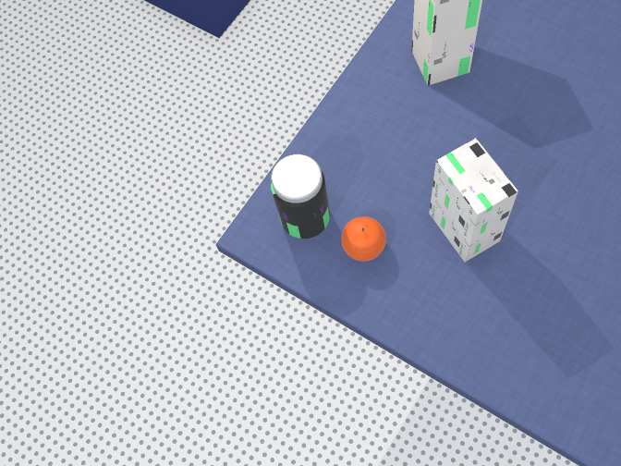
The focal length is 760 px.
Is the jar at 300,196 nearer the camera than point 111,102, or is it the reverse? the jar at 300,196
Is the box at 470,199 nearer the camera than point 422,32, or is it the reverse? the box at 470,199
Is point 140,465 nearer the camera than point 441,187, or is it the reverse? point 441,187
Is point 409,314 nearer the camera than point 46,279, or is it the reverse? point 409,314
